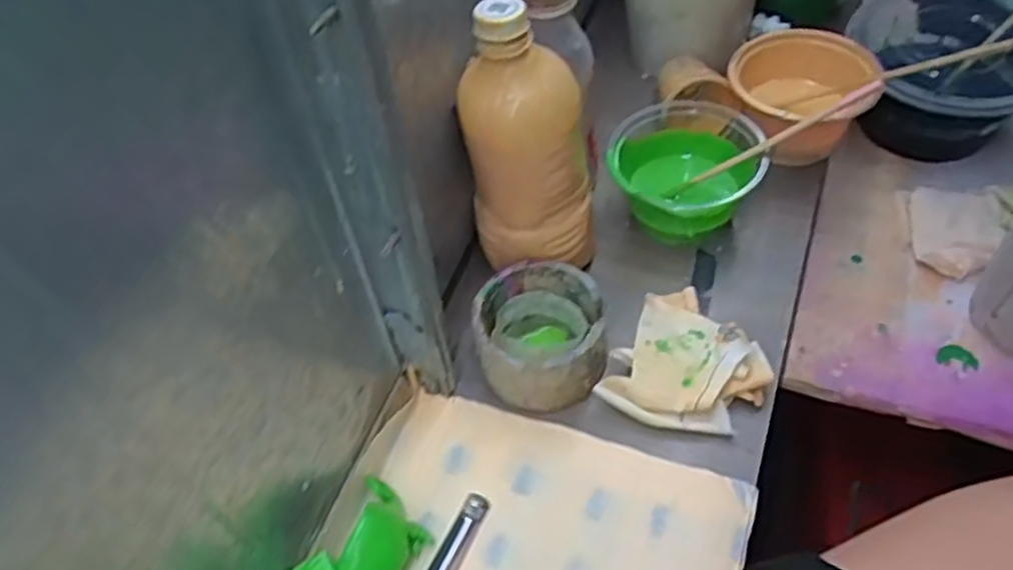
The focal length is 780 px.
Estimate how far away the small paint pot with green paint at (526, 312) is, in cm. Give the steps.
Endpoints: (539, 261), (539, 411)
Real size ~ 10.3 cm
Size in the image = 411 - 261 = 150 px
Depth = focal length * real size / size in the image = 780 * 10.3 / 150 = 53.6 cm
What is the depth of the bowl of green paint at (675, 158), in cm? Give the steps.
Endpoints: (605, 160), (771, 160)
Real size ~ 13.1 cm
Size in the image = 771 - 605 = 166 px
Depth = focal length * real size / size in the image = 780 * 13.1 / 166 = 61.6 cm
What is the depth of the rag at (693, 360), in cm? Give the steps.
Endpoints: (637, 326), (762, 405)
Real size ~ 10.1 cm
Size in the image = sqrt((762 - 637)**2 + (405 - 326)**2) = 148 px
Depth = focal length * real size / size in the image = 780 * 10.1 / 148 = 53.2 cm
